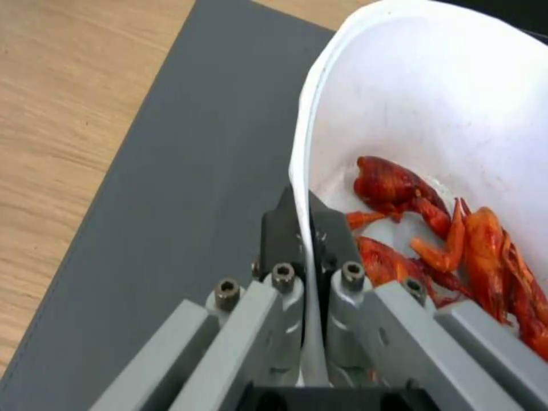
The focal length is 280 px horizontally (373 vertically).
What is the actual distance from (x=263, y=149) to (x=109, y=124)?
12.1 centimetres

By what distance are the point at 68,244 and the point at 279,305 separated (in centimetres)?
15.7

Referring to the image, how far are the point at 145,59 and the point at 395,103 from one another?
215 mm

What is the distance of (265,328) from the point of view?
7.8 centimetres

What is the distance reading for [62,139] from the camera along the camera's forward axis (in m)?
0.202

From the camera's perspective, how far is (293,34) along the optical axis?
296 mm

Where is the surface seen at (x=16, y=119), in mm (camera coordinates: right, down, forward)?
(-190, -49, 203)

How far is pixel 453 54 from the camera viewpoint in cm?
19.0

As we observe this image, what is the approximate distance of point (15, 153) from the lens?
0.630ft

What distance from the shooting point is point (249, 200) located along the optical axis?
0.671ft

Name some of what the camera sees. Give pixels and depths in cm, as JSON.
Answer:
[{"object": "bowl", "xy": [433, 96], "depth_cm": 20.4}, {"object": "mat", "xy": [170, 188], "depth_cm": 19.9}, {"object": "shells", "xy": [456, 246], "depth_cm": 18.1}]

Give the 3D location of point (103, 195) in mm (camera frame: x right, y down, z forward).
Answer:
(-116, -6, 188)

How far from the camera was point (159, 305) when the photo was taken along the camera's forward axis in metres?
0.166

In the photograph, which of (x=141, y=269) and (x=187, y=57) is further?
(x=187, y=57)

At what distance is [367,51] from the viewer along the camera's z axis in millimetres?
178

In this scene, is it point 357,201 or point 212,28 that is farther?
point 212,28

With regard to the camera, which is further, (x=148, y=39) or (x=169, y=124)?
(x=148, y=39)
